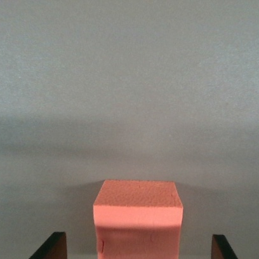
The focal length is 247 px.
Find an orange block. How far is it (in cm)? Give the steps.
Location: (137, 216)
Edge pixels: (95, 235), (179, 236)
Size in pixels = √((179 − 95)² + (236 − 235)²) = 84 px
Actual size ≈ 5.4 cm
Depth = focal length × actual size / size in pixels = 247 × 5.4 / 84 = 15.9 cm
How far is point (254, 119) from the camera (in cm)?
20.6
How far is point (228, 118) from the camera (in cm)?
20.5
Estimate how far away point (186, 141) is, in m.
0.207
